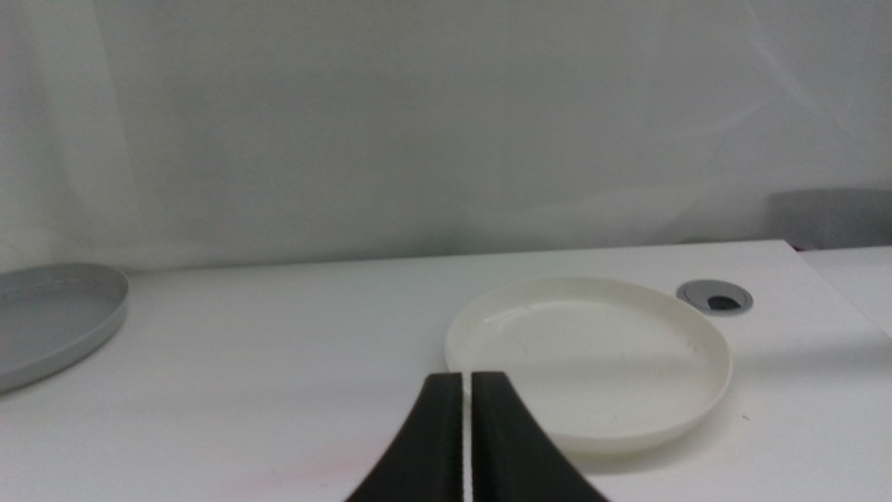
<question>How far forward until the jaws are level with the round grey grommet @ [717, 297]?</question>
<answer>360 mm</answer>
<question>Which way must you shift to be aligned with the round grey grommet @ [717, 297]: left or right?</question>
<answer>right</answer>
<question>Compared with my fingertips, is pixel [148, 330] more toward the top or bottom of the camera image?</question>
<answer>top</answer>
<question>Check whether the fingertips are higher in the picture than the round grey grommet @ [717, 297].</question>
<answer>no</answer>
